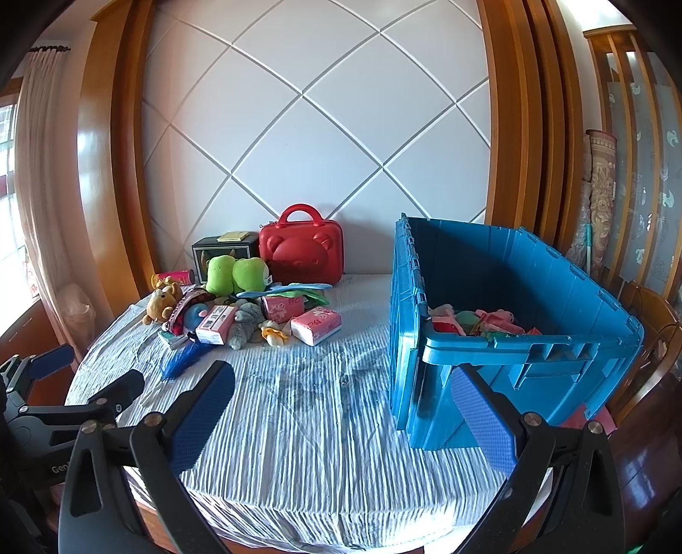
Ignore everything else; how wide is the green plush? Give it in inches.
About 5 in
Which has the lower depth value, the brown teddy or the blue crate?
The blue crate
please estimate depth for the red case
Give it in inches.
About 35 in
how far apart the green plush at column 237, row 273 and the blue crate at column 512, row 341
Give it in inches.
About 29 in
